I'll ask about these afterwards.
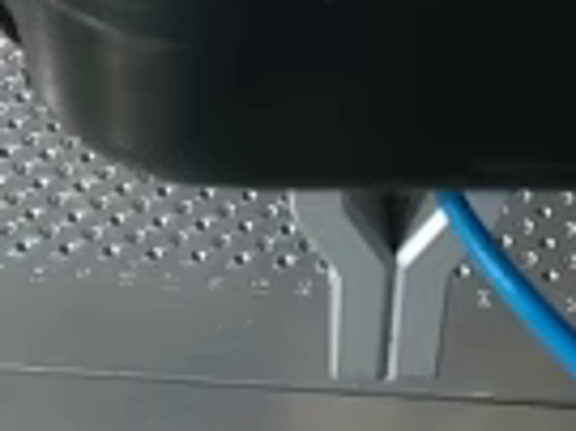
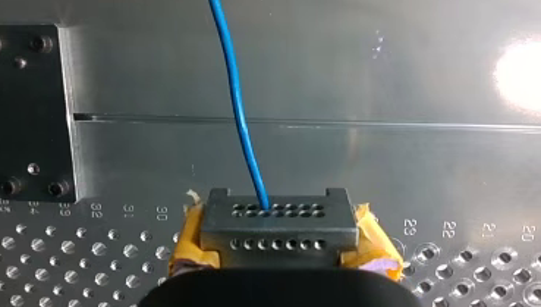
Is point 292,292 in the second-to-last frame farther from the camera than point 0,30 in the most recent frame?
Yes.
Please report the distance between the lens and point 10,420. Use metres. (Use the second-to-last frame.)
0.525 metres.
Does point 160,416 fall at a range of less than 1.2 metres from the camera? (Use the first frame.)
Yes.
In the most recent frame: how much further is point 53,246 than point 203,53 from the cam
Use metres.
0.039 metres.
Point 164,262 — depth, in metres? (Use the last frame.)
0.263 metres.
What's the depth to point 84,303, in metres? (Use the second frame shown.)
0.277 metres.
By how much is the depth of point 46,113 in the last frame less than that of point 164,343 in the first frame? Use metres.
0.306 metres.
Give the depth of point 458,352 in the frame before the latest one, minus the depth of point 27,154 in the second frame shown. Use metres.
0.299 metres.
